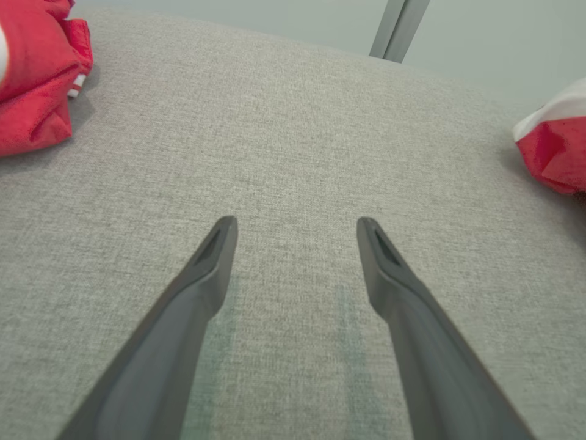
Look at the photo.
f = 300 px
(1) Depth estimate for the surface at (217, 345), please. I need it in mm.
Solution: 110
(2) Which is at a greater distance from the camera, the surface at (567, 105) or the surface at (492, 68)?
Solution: surface at (492, 68)
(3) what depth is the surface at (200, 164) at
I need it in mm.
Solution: 158
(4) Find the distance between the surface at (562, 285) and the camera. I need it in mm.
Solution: 156
